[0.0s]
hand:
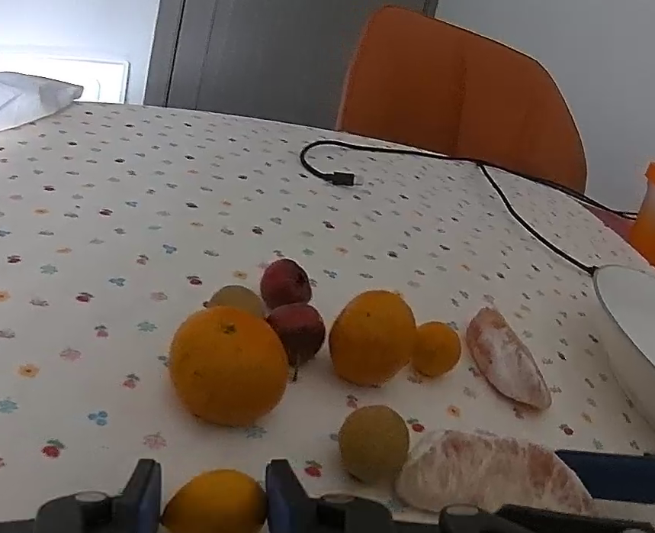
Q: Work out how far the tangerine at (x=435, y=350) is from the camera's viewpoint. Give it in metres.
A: 0.252 m
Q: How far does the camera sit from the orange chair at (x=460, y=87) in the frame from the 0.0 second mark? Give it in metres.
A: 0.878 m
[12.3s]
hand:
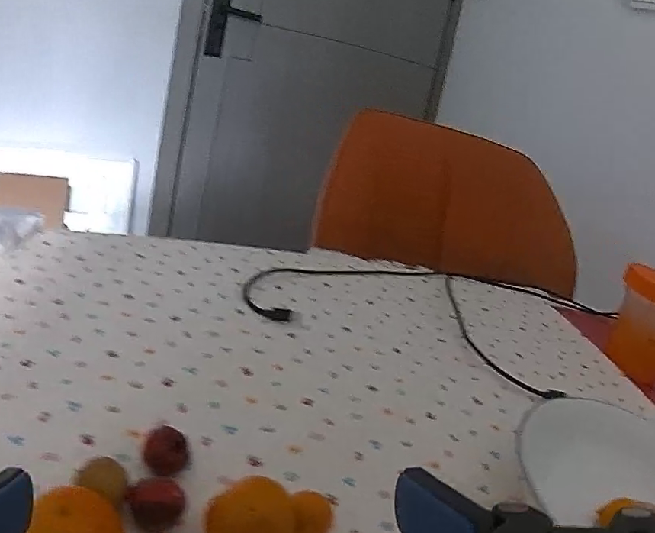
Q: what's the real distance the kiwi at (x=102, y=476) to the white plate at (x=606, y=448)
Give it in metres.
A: 0.332 m
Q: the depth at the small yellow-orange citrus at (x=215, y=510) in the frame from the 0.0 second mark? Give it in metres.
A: 0.132 m
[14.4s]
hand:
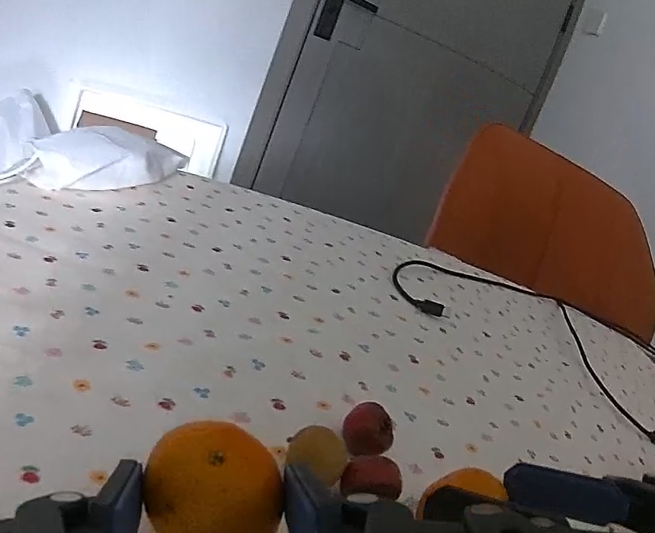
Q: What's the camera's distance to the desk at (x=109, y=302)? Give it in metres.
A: 0.277 m
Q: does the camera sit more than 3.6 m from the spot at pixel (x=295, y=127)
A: No
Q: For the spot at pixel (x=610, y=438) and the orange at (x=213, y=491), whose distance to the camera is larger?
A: The spot at pixel (x=610, y=438)
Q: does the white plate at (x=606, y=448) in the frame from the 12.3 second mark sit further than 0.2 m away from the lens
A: Yes
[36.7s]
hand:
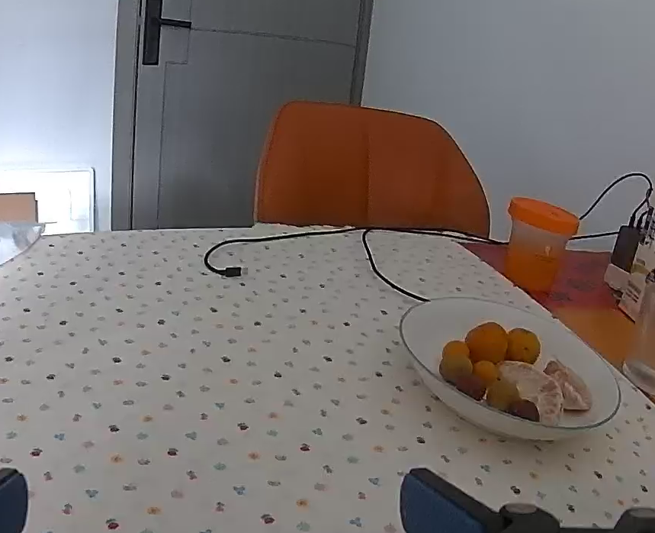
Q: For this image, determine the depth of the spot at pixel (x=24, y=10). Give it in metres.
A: 1.476 m
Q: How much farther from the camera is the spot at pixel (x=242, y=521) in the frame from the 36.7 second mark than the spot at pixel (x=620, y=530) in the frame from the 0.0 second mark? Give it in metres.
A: 0.166 m
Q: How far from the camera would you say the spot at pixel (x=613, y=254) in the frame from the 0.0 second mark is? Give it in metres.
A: 0.560 m
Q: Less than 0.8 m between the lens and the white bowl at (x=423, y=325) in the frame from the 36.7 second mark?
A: Yes
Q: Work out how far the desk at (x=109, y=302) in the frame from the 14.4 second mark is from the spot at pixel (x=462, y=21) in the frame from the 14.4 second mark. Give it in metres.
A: 1.681 m
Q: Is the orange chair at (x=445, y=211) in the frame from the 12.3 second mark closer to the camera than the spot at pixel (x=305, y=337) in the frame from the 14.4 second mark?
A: No
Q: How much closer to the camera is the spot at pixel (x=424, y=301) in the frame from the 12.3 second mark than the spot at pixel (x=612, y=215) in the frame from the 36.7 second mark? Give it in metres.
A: 0.549 m
